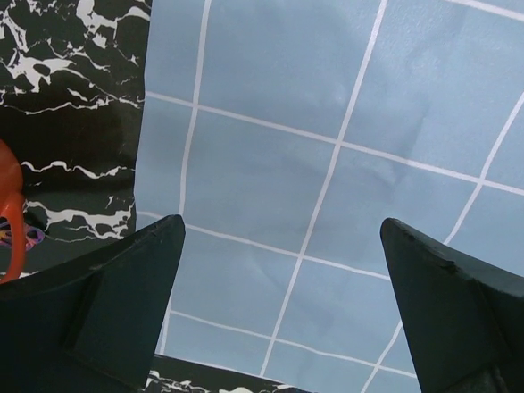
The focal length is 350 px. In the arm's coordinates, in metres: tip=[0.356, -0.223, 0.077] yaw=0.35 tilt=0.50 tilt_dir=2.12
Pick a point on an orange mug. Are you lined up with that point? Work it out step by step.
Orange mug: pixel (11, 171)
Spot straight below the gripper: (294, 176)
Offset right in the picture: about -0.177 m
Offset up in the picture: about -0.003 m
Picture right, in the arm's axes = (cos(yaw), sin(yaw)) = (cos(0.35), sin(0.35)) = (0.939, 0.343)
Picture up, in the arm's axes = (-sin(yaw), cos(yaw)) = (-0.343, 0.939)
Move = offset right * picture right + offset up * picture up = -0.177 * (0.939, 0.343) + (-0.003) * (-0.343, 0.939) = (-0.165, -0.064) m
Goal = tip + move = (0.356, -0.223) + (-0.165, -0.064) = (0.191, -0.287) m
Length of the move = sqrt((-0.165)^2 + (-0.064)^2) = 0.177 m
Lined up (within 0.02 m)? 0.177 >= 0.02, so no
